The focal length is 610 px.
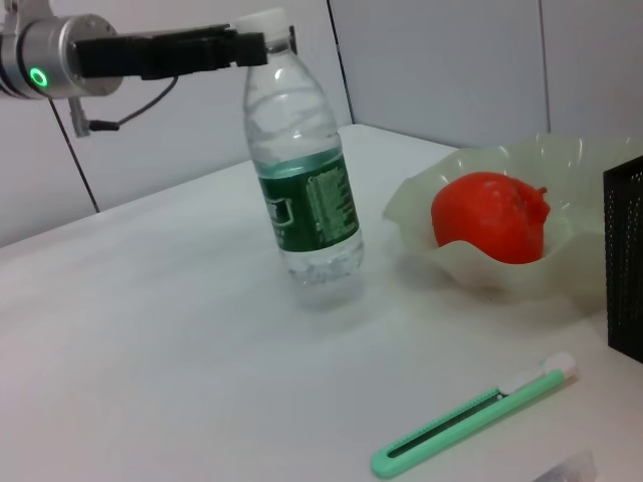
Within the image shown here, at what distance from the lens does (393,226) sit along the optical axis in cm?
57.6

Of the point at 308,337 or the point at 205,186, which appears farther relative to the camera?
the point at 205,186

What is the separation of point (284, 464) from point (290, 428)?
0.03 m

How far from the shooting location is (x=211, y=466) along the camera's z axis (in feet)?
1.12

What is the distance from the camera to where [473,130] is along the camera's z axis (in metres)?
0.70

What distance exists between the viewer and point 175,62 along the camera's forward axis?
1.246 ft

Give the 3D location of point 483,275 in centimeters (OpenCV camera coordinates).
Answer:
(10.4, 2.2, 40.6)

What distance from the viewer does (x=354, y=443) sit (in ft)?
1.10

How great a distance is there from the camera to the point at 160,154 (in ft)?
2.78

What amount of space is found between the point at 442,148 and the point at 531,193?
311 mm

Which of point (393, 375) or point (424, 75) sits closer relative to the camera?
point (393, 375)

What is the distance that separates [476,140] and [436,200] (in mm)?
273

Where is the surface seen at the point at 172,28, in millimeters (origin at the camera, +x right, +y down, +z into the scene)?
(-203, -279, 798)

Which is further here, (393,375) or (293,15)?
(293,15)

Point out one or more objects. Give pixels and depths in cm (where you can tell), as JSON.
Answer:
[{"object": "fruit plate", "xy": [563, 162], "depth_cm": 52.3}, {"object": "black mesh pen holder", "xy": [628, 261]}, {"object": "orange", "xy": [492, 215], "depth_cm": 42.1}, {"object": "green art knife", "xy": [472, 416], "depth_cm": 32.2}, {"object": "bottle", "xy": [306, 192], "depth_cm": 40.9}]

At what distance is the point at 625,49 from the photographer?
49.2 centimetres

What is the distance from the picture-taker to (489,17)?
1.993ft

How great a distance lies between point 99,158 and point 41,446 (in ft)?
1.65
